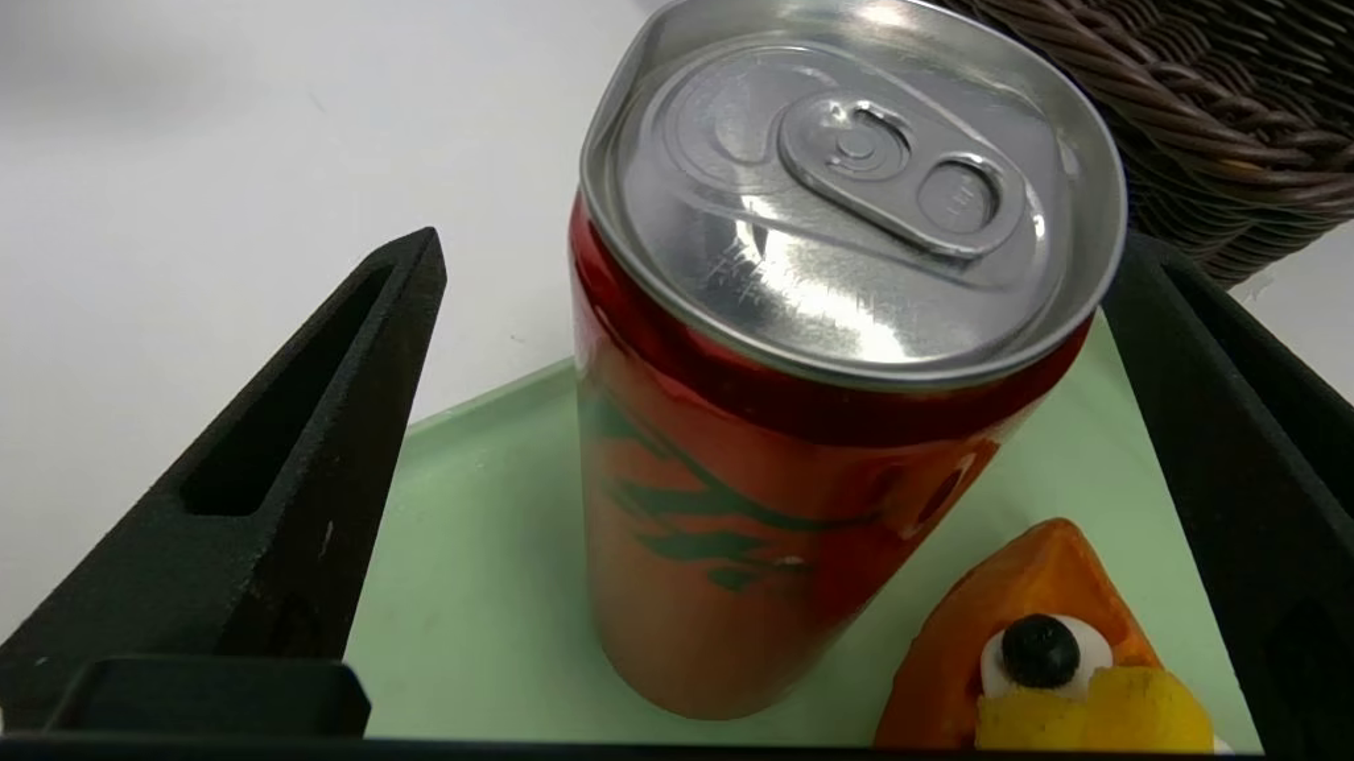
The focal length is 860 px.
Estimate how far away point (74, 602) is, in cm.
6.4
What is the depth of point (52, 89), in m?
0.29
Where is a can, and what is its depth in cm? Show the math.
Pixel: (847, 224)
Edge pixels: (571, 256), (1000, 444)
Apparent span = √((1000 − 571)² + (444 − 256)²) = 468 px
True span ≈ 4.6 cm
Depth = focal length × true span ÷ apparent span = 860 × 4.6 ÷ 468 = 8.5 cm
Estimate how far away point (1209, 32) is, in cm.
33.1
